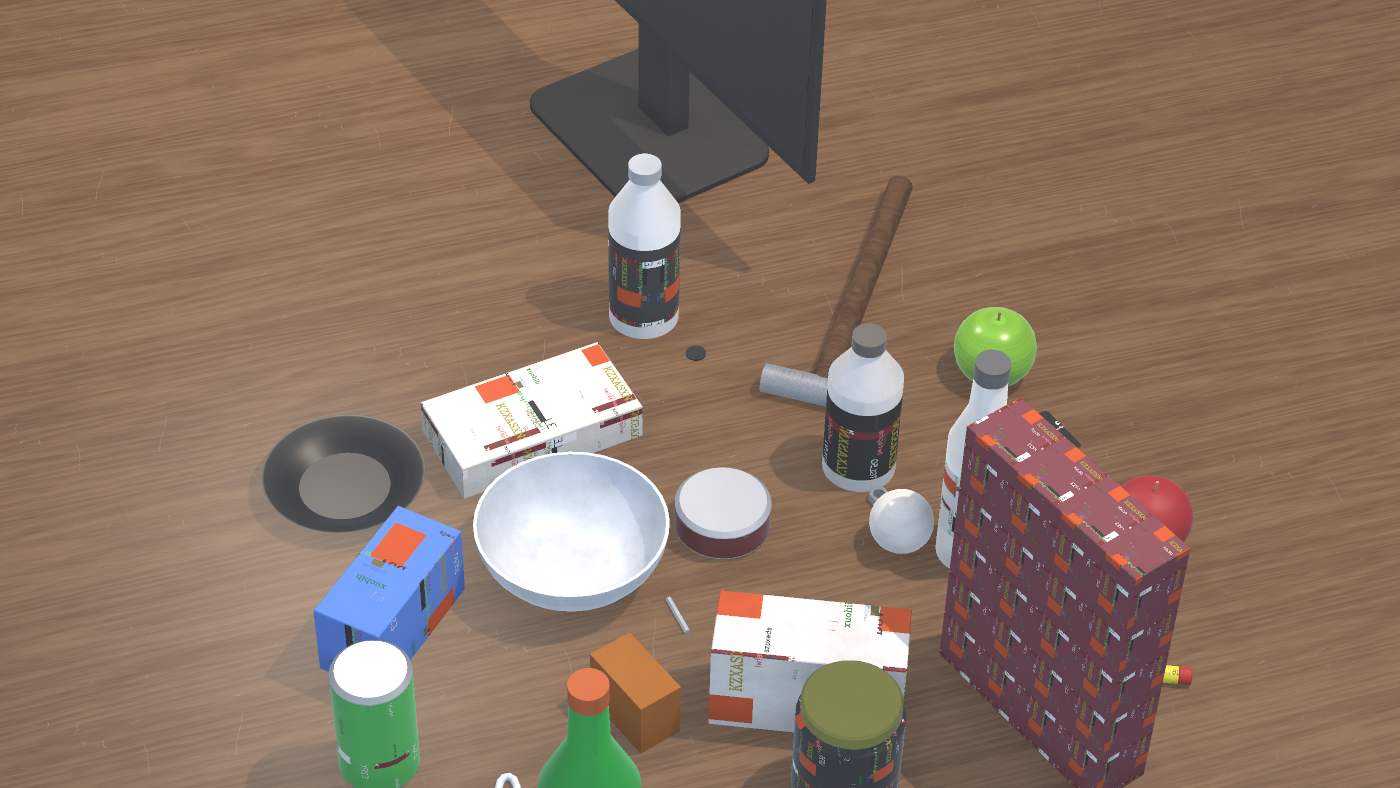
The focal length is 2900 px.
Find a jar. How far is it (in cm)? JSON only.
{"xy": [848, 728], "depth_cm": 226.6}
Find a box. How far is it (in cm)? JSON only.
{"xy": [1060, 598], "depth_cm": 226.2}
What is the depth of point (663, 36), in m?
2.83
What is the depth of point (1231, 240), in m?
2.85
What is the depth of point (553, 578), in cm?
251.5
